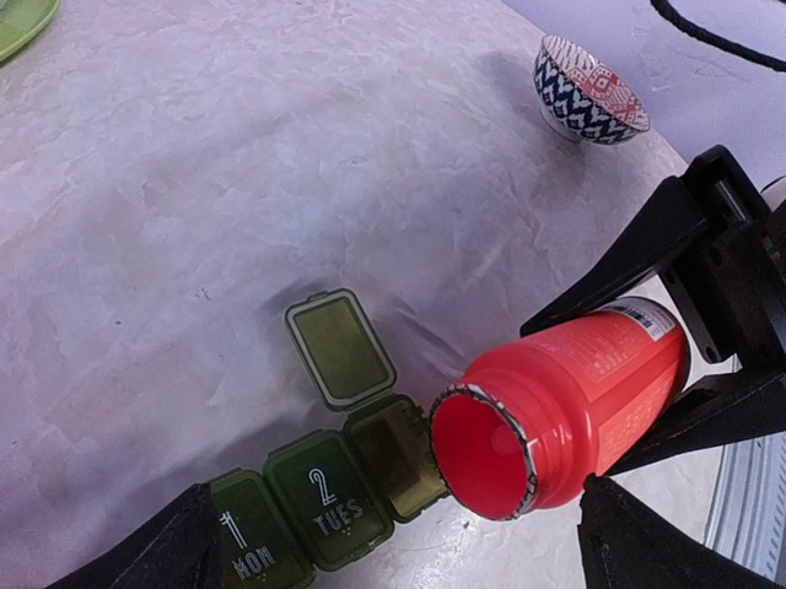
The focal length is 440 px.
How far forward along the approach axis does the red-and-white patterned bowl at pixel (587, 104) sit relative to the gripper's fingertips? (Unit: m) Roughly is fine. Along where the gripper points, the separation between its tips and the red-and-white patterned bowl at pixel (587, 104) is 0.25 meters.
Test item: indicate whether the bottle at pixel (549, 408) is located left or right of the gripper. To bring the tool in line with the bottle at pixel (549, 408), nudge it right.
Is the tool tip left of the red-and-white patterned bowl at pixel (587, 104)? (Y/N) Y
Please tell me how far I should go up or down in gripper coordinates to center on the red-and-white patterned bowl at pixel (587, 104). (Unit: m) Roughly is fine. In the gripper's frame, the vertical correction needed to align with the red-and-white patterned bowl at pixel (587, 104) is 0.09 meters up.
